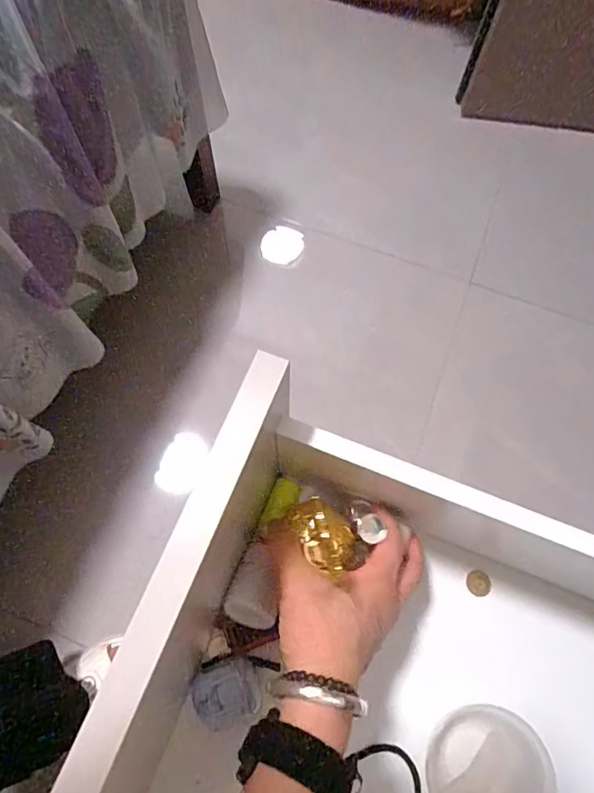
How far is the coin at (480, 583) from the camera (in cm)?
40.6
